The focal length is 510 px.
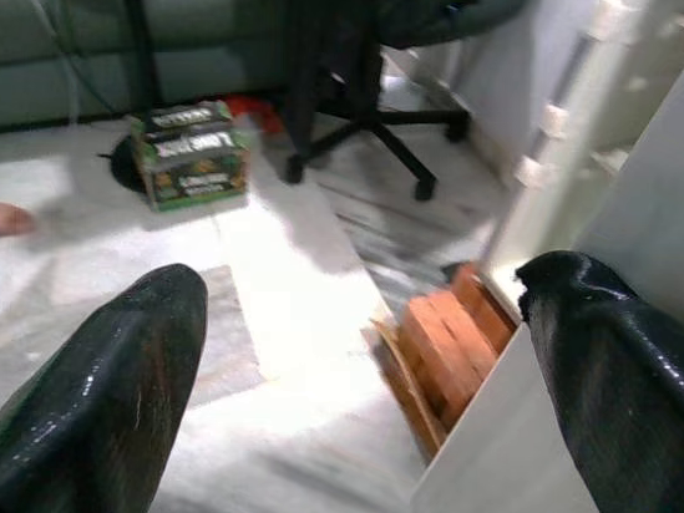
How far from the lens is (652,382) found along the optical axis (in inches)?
2.52

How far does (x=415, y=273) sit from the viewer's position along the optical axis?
1118 millimetres

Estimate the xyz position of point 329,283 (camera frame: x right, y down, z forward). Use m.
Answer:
(-0.029, 0.057, 1.072)

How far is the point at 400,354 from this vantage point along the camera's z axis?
90.2 cm

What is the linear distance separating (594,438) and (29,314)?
1098mm

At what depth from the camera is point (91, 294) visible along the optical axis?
100.3 cm

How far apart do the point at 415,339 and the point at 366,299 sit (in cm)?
19.0

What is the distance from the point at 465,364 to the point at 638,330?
78.4 centimetres

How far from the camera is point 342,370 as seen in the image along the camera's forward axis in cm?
93.2

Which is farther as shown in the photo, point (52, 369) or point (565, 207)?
point (565, 207)

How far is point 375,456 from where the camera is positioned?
32.64 inches

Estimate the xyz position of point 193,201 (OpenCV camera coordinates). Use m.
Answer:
(-0.354, -0.132, 1.190)

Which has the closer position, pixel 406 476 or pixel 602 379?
pixel 602 379

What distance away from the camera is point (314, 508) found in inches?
30.28

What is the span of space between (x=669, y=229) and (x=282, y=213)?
114.3 centimetres

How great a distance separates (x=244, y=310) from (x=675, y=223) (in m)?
0.960

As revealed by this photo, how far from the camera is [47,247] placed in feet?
3.535

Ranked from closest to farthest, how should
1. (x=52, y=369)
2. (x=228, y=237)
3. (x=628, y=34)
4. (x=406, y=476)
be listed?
(x=52, y=369) < (x=628, y=34) < (x=406, y=476) < (x=228, y=237)

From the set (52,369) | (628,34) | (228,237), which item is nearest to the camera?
(52,369)

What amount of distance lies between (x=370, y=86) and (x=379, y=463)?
70.3cm

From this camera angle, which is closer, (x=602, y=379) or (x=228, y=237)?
(x=602, y=379)

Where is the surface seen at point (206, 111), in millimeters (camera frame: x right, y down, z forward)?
(-325, -345, 1194)

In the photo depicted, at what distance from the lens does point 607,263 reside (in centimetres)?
10.0
